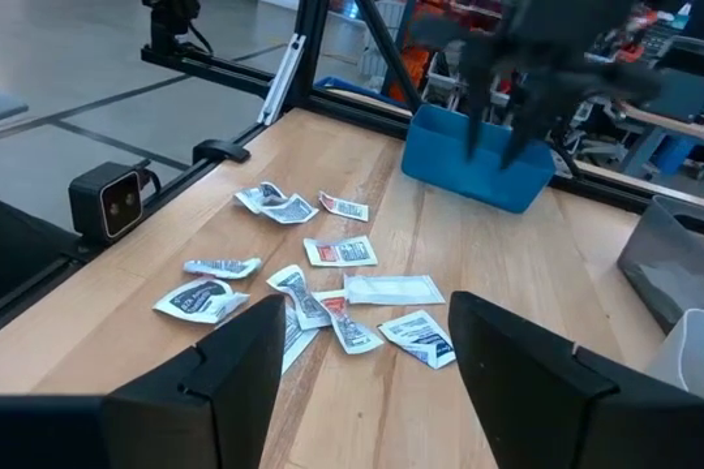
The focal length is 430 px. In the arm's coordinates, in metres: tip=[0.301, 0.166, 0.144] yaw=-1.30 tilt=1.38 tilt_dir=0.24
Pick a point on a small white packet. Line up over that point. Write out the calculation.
Small white packet: at (202, 300)
Spot straight below the gripper: below the picture
Offset right in the picture ~ -0.074 m
Offset up in the picture ~ 0.142 m
Picture right, in the arm's axes = (cos(yaw), sin(yaw)) = (cos(-1.30), sin(-1.30)) = (0.267, -0.964)
Picture up, in the arm's axes = (-sin(yaw), cos(yaw)) = (0.964, 0.267)
Move = offset right * picture right + offset up * picture up = -0.074 * (0.267, -0.964) + 0.142 * (0.964, 0.267) = (0.117, 0.109) m
Goal = tip + move = (0.301, 0.166) + (0.117, 0.109) = (0.418, 0.275) m
Length of the move = sqrt(0.117**2 + 0.109**2) = 0.160 m
Already lined up (within 0.02 m)? 0.160 >= 0.02, so no
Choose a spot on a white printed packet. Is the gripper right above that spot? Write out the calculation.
White printed packet: at (351, 253)
Spot straight below the gripper: below the picture
Offset right in the picture ~ 0.035 m
Offset up in the picture ~ 0.236 m
Picture right, in the arm's axes = (cos(yaw), sin(yaw)) = (cos(-1.30), sin(-1.30)) = (0.267, -0.964)
Picture up, in the arm's axes = (-sin(yaw), cos(yaw)) = (0.964, 0.267)
Move = offset right * picture right + offset up * picture up = 0.035 * (0.267, -0.964) + 0.236 * (0.964, 0.267) = (0.237, 0.029) m
Goal = tip + move = (0.301, 0.166) + (0.237, 0.029) = (0.538, 0.195) m
Length of the move = sqrt(0.237**2 + 0.029**2) = 0.239 m
Lined up (within 0.02 m)? 0.239 >= 0.02, so no
